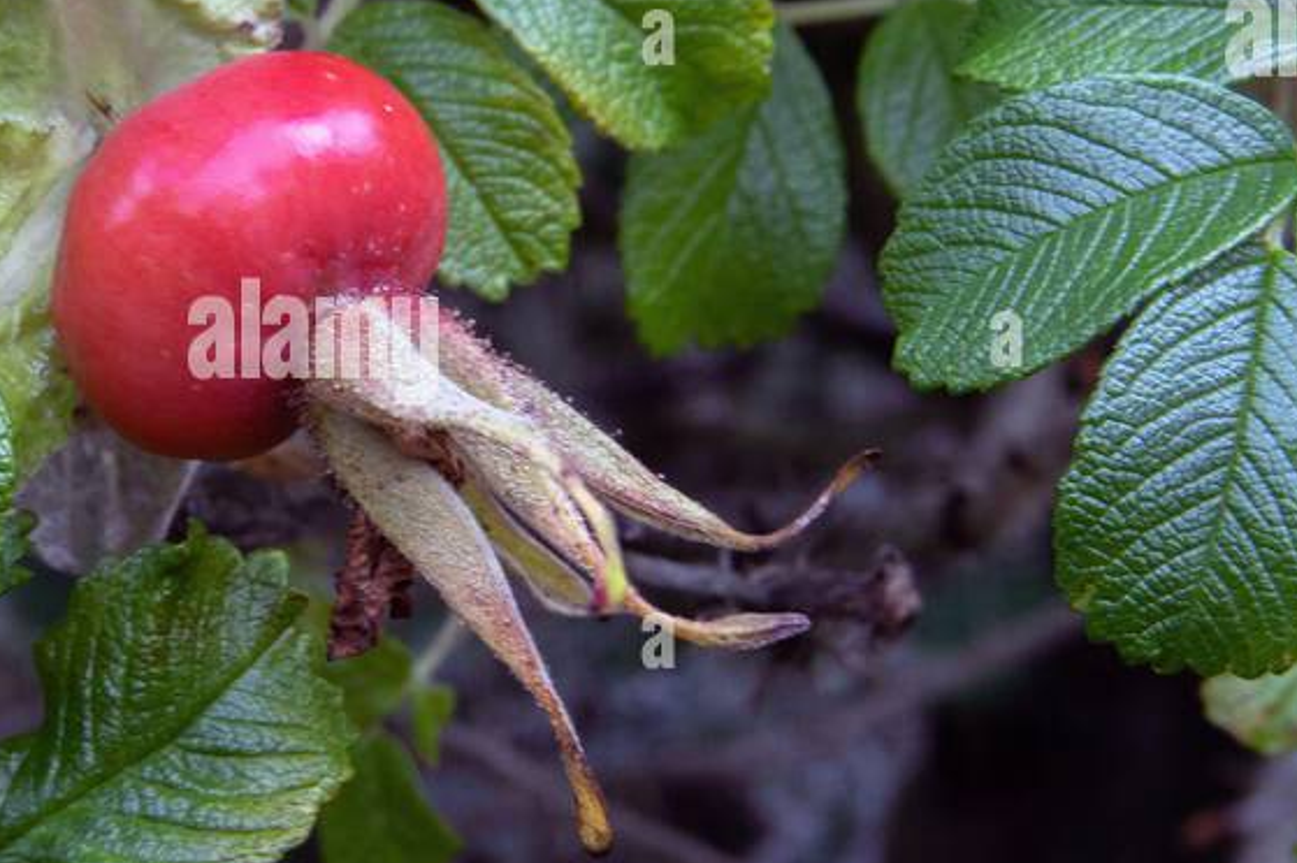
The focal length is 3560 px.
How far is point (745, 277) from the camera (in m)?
0.24
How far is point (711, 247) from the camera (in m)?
0.24
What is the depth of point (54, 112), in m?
0.20
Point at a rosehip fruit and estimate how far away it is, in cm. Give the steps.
Pixel: (233, 223)
Edges: (84, 402), (386, 84)
Size in the image = √((386 - 84)² + (402 - 84)²) = 439 px
Physical size ≈ 2.4 cm
Distance from the camera = focal length · physical size / size in the image = 3560 · 2.4 / 439 = 19.5 cm
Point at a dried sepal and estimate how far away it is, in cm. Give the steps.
Pixel: (511, 495)
Edges: (323, 337), (764, 646)
Size in the image = √((764 - 323)² + (646 - 337)²) = 538 px
Physical size ≈ 2.9 cm
Distance from the camera = focal length · physical size / size in the image = 3560 · 2.9 / 538 = 19.2 cm
